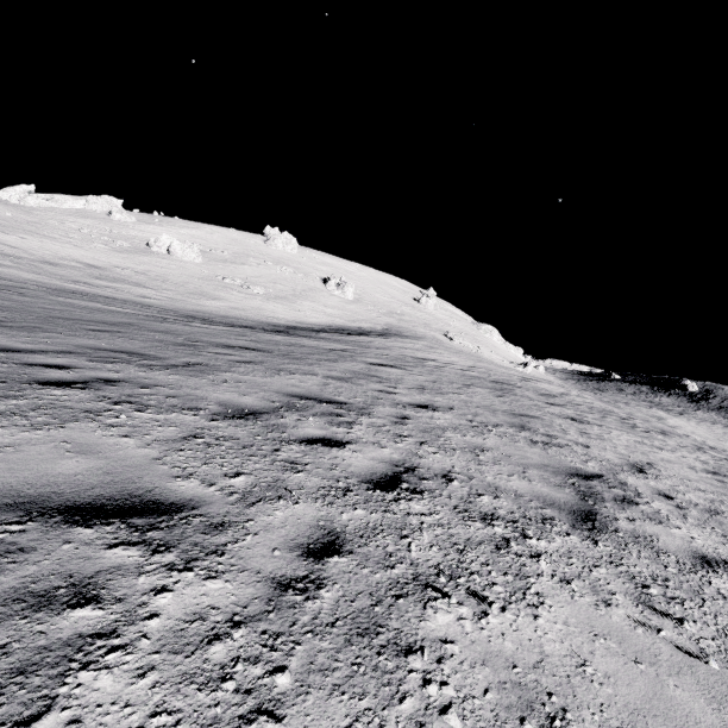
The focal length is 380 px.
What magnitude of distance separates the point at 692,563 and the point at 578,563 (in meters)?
1.47

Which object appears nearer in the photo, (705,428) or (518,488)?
(518,488)

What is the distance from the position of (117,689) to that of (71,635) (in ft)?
1.13

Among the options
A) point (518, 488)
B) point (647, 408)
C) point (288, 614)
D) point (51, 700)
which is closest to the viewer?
point (51, 700)

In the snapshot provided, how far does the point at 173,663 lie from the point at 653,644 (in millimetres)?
2771

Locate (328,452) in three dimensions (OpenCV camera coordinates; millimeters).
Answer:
(-388, 992, 4239)

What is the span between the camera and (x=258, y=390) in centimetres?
617

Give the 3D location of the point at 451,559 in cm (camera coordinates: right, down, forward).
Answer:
(64, 142, 275)

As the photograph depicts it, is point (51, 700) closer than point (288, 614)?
Yes

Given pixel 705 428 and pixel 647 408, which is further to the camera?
pixel 647 408

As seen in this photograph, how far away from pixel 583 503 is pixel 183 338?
34.6 feet

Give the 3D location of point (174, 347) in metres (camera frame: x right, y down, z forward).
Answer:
(-4.45, -0.37, 8.99)

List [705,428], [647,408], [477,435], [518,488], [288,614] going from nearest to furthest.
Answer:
[288,614], [518,488], [477,435], [705,428], [647,408]

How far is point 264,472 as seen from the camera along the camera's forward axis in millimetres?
3420

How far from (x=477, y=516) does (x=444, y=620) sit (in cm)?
149

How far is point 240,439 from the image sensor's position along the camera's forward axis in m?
4.04

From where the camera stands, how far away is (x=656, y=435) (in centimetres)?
1233

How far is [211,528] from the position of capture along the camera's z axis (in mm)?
2485

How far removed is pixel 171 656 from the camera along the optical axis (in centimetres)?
161

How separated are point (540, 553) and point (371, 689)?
2.04 m

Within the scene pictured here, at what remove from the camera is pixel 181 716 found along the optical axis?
1.40m

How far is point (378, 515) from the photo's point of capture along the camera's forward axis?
3130 mm

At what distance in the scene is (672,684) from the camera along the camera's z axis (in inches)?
81.5
